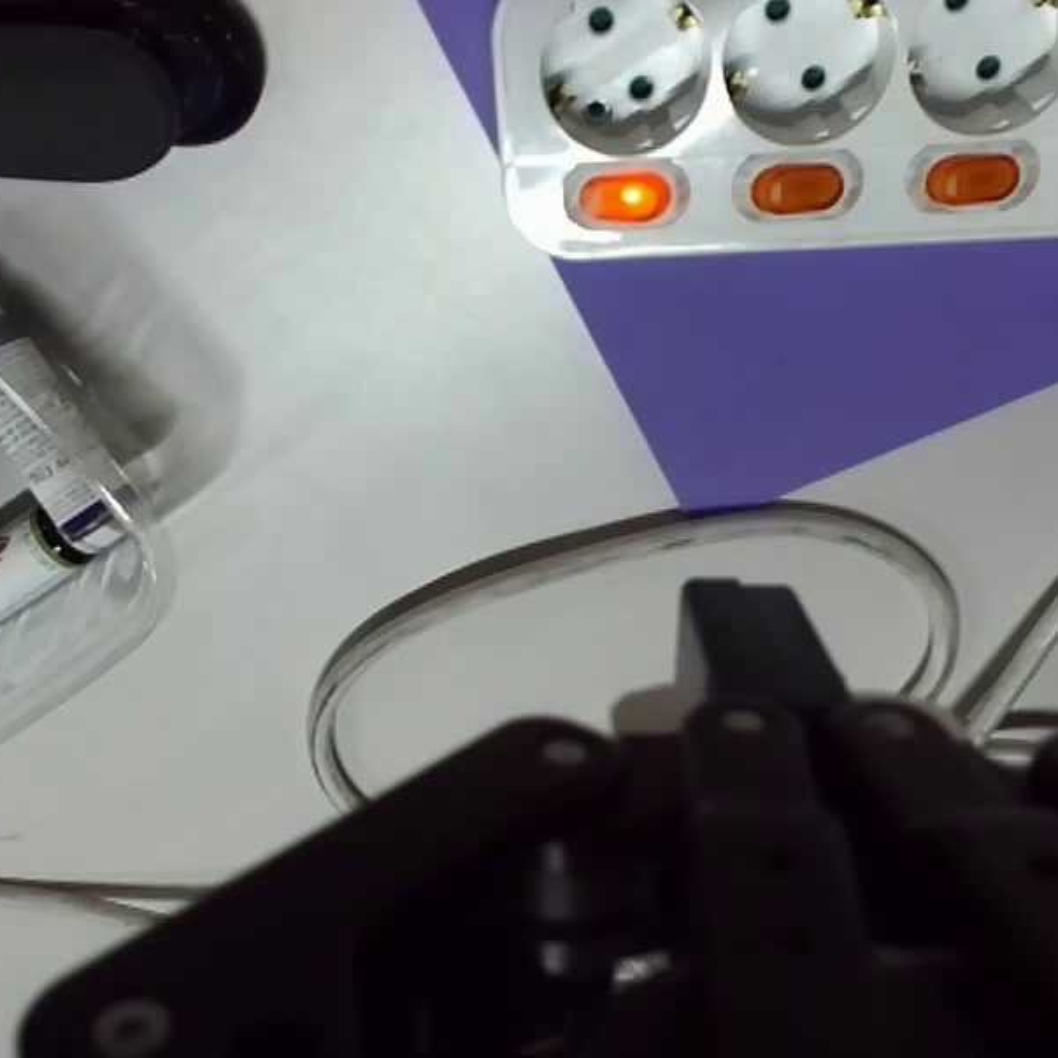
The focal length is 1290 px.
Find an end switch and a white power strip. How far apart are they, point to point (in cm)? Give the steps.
End switch: at (625, 199), depth ≈ 31.5 cm
White power strip: at (1053, 79), depth ≈ 30.1 cm
Difference across the image ≈ 10.2 cm
Depth difference = 31.5 - 30.1 = 1.4 cm
Total distance = √(difference across the image² + depth difference²) = √(10.2² + 1.4²) = 10.3 cm
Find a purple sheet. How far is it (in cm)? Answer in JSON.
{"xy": [772, 346], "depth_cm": 37.5}
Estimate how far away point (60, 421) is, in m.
0.359
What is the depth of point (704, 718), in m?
0.129
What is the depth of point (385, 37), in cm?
33.3
